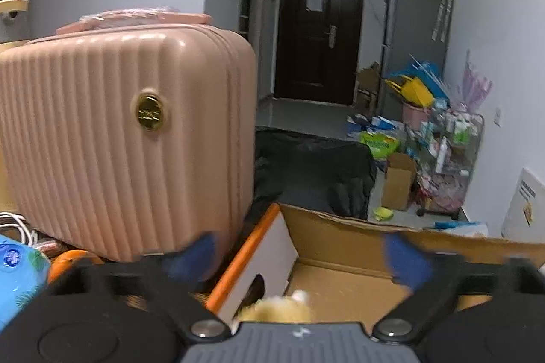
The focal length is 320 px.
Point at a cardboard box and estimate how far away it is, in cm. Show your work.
Pixel: (400, 173)
Opposite edges: (385, 179), (413, 183)
Span in the image = √((413 - 385)² + (183 - 179)²) = 28 px
True span ≈ 17.3 cm
Depth = focal length · true span / span in the image = 320 · 17.3 / 28 = 197.7 cm
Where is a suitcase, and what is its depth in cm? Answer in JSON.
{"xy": [127, 129], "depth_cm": 21.4}
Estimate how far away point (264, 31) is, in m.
3.733
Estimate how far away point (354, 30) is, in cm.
405.8
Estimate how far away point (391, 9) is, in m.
2.389
